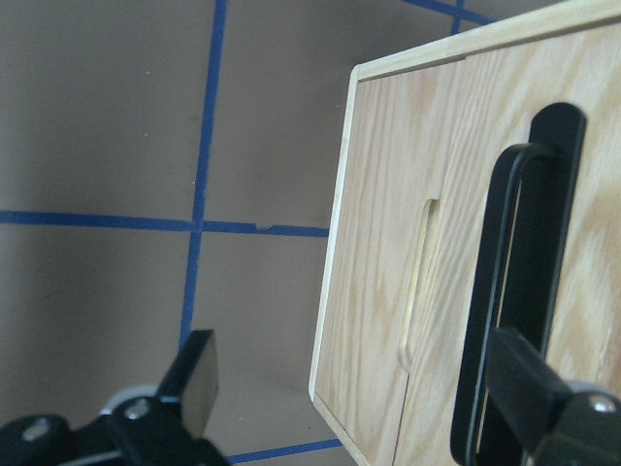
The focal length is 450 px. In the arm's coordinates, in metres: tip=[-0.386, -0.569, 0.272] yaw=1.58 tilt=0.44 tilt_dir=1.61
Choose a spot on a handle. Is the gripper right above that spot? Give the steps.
Handle: pixel (536, 174)
Spot straight below the gripper: (208, 223)
Offset right in the image ~ 0.117 m
Offset up in the image ~ 0.051 m
Image right, in the arm's axes = (cos(yaw), sin(yaw)) = (cos(1.58), sin(1.58)) = (-0.009, 1.000)
Image up, in the arm's axes = (-sin(yaw), cos(yaw)) = (-1.000, -0.009)
Move = offset right * image right + offset up * image up = 0.117 * (-0.009, 1.000) + 0.051 * (-1.000, -0.009) = (-0.052, 0.117) m
New position = tip + move = (-0.386, -0.569) + (-0.052, 0.117) = (-0.438, -0.452) m
Length of the move = sqrt((-0.052)**2 + 0.117**2) = 0.128 m
Lined up (within 0.02 m)? 0.128 >= 0.02, so no
